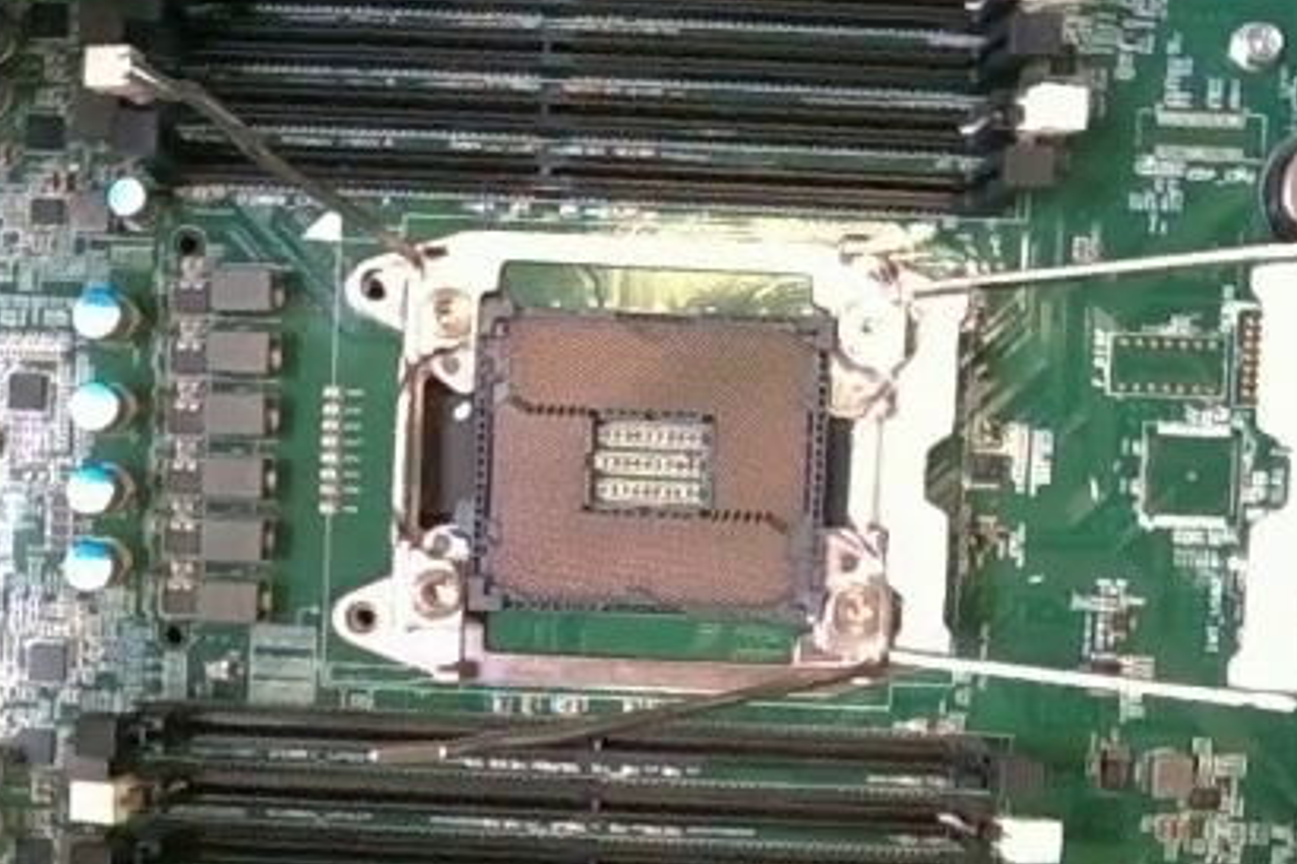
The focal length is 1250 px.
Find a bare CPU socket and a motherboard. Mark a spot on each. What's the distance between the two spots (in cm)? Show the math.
Bare CPU socket: at (653, 454), depth ≈ 21.2 cm
Motherboard: at (1143, 454), depth ≈ 21.2 cm
Gap across the image ≈ 8.4 cm
Depth gap = 21.2 - 21.2 = 0.0 cm
Total distance = √(gap across the image² + depth gap²) = √(8.4² + 0.0²) = 8.4 cm
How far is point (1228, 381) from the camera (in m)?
0.211
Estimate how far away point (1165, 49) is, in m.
0.210
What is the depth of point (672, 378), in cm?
21.1
